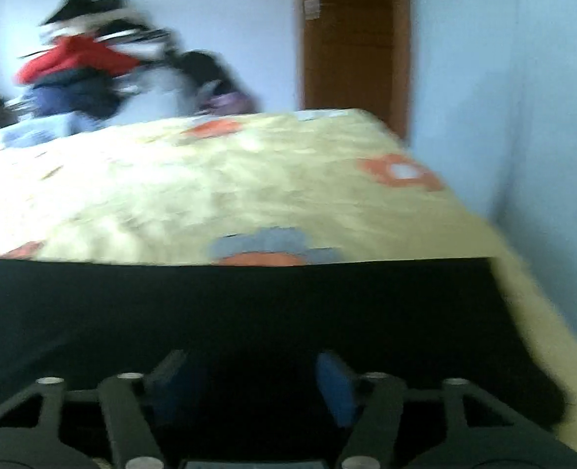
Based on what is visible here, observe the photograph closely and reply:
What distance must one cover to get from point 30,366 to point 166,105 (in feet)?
6.209

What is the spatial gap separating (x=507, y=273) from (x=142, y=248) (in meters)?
0.278

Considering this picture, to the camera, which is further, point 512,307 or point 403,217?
point 403,217

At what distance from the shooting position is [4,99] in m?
2.143

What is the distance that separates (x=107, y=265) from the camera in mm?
241

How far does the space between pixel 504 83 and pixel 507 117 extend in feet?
0.256

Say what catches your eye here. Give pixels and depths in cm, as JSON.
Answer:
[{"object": "yellow flowered bedsheet", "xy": [170, 193], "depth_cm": 37.0}, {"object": "black pants", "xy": [209, 317], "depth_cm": 18.0}, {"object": "brown door", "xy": [352, 26], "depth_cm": 207.2}]

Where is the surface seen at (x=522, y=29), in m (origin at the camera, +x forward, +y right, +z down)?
(0.537, 0.468, -0.417)

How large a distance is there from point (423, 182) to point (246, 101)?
1.999m

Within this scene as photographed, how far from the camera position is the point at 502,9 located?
0.593 meters

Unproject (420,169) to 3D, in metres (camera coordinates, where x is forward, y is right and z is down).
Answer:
(0.396, 0.149, -0.076)

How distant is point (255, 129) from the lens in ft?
1.809

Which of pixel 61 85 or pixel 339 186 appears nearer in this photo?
pixel 339 186

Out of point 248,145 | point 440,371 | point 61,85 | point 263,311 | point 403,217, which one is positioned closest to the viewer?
point 440,371

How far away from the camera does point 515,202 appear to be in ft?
2.168

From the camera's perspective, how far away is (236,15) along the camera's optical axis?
2062 mm

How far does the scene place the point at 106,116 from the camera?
1.700m

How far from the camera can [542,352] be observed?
16.5 cm
